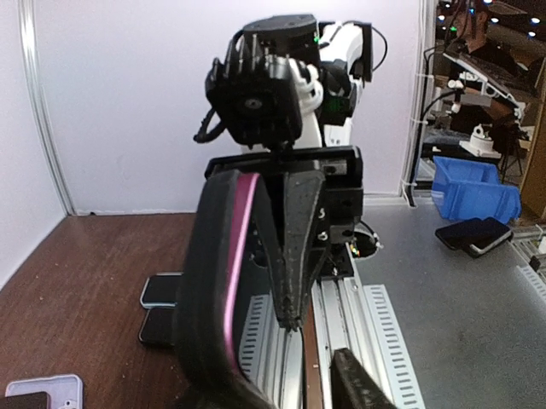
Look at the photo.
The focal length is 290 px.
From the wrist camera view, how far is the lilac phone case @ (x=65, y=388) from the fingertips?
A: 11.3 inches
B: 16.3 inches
B
